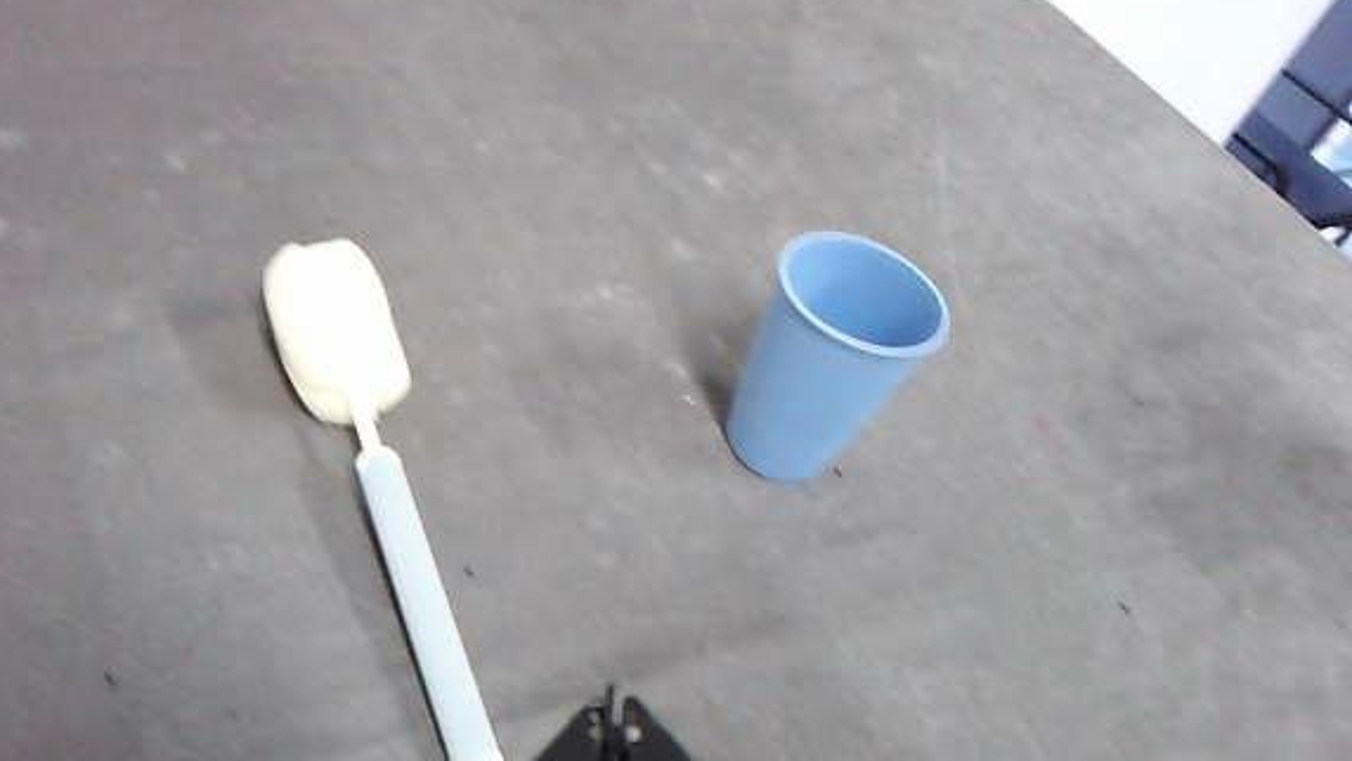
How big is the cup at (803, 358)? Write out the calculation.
Real size ≈ 12.0 cm
Endpoints: (728, 439), (900, 256)
Size in pixels = √((900 - 728)² + (439 - 256)²) = 251 px
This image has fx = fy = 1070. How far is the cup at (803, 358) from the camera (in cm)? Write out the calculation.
Distance from the camera = focal length × real size / size in pixels = 1070 × 12.0 / 251 = 51.2 cm
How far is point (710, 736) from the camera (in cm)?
44.8
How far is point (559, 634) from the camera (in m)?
0.461
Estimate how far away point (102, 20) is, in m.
0.643
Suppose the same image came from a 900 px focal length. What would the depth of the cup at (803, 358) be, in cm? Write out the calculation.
Distance from the camera = focal length × real size / size in pixels = 900 × 12.0 / 251 = 43.0 cm
